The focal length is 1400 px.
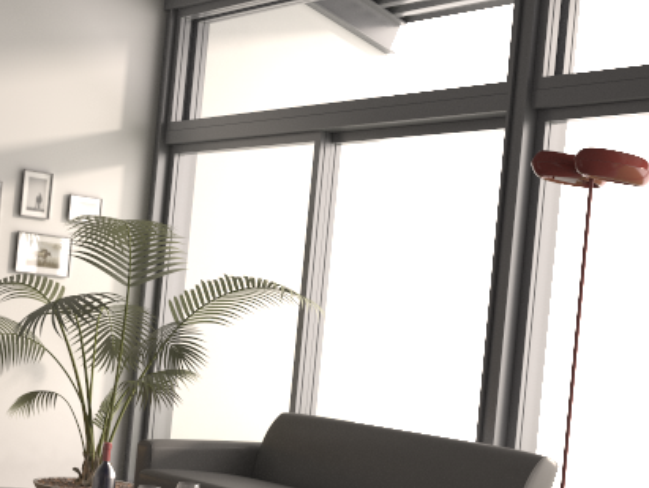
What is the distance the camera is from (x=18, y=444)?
839 centimetres

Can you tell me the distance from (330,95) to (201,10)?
1.42 m

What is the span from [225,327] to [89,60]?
1948 millimetres

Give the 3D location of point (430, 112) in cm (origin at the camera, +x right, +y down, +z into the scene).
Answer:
(52, -64, 692)

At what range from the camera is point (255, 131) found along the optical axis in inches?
319

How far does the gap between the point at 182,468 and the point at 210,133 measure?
254cm

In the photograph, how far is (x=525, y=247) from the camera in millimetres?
6369

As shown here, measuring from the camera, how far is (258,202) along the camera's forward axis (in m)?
9.46

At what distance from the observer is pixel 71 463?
8606 mm

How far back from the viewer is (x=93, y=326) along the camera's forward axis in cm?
843

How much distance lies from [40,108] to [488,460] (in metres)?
4.04

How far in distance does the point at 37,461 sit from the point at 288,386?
1924mm

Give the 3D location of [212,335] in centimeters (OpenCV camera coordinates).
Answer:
(-74, 61, 924)

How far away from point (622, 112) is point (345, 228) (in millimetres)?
4091

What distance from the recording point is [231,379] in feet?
30.6

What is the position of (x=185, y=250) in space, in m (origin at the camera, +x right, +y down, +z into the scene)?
(-0.89, 0.04, 8.99)

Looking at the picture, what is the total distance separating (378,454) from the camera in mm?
6202

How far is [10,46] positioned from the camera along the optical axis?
8.37 meters
